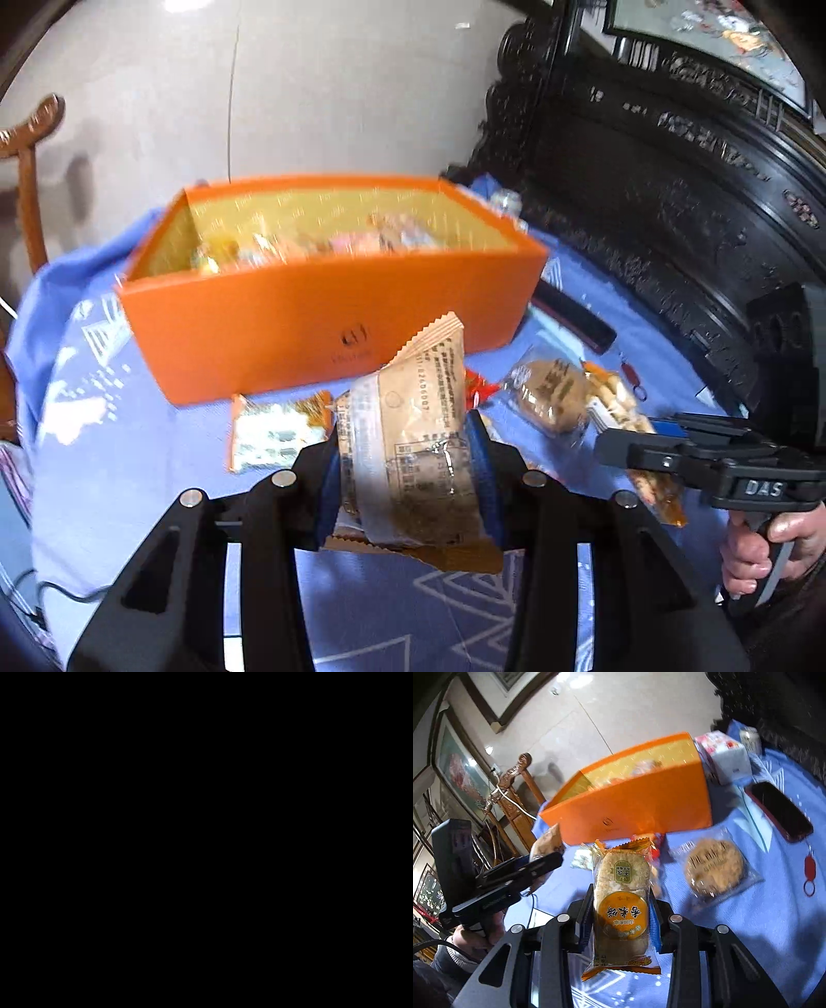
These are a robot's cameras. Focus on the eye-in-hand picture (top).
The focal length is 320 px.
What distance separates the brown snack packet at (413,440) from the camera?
Its depth is about 94 millimeters.

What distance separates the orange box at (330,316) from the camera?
Its depth is about 207 millimeters.

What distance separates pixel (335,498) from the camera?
Its depth is about 84 millimeters.

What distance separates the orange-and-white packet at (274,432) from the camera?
Its depth is about 197 millimeters.

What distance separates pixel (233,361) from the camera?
Its depth is about 198 millimeters.

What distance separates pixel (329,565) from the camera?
Its depth is about 152 millimeters.

